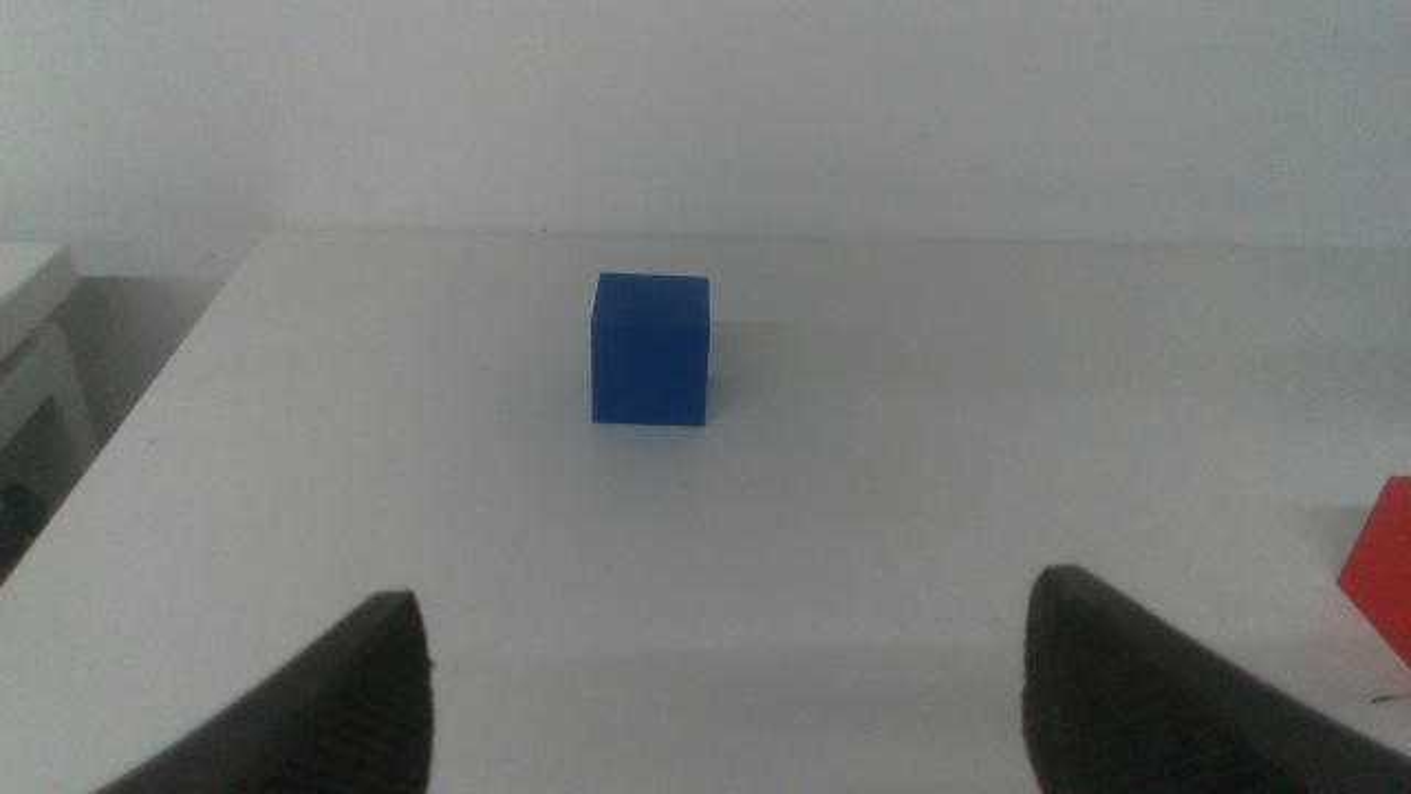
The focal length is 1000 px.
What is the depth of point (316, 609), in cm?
33.7
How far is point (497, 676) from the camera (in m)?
0.316
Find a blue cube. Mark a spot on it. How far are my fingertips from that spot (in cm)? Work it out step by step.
Where the fingertips would meet: pixel (738, 657), depth: about 11.9 cm
Blue cube: pixel (651, 347), depth: about 41.6 cm
Ahead = object depth - fingertip depth = 41.6 - 11.9 = 29.7 cm
Right of the fingertips: about -2.6 cm
Down from the fingertips: about -5.2 cm
Distance = sqrt(ahead^2 + right^2 + down^2) = sqrt(29.7^2 + (-2.6)^2 + (-5.2)^2) = 30.3 cm
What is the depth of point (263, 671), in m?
0.313
